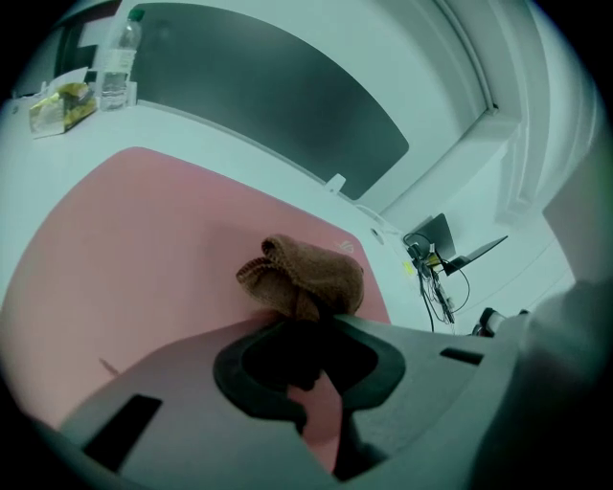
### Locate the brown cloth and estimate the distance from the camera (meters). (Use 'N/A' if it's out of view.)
x=307, y=278, 0.10 metres

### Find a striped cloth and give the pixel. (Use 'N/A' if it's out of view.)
N/A

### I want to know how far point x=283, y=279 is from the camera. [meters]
0.10

